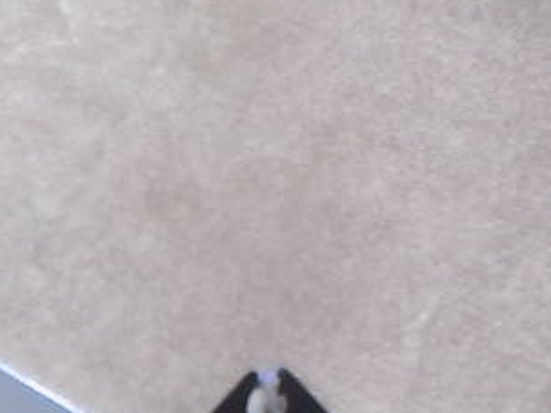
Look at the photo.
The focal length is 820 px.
Looking at this photo, what's the depth of the spot at <271, 277>?
1: 49.2 cm
2: 27.2 cm
3: 15.1 cm
4: 88.9 cm
2
Give the depth of the spot at <408, 28> relative to the camera.
1: 28.5 cm
2: 54.7 cm
1
How much distance lies between the spot at <290, 242> and the spot at <408, 28>, point to point?
1: 2.4 cm
2: 4.5 cm
3: 8.5 cm
3
I'm wondering how far the spot at <342, 239> is from the spot at <208, 60>.
1: 9.1 cm
2: 4.8 cm
1
The spot at <208, 60> and the spot at <342, 239>: which of them is farther from the lens?
1: the spot at <208, 60>
2: the spot at <342, 239>
1
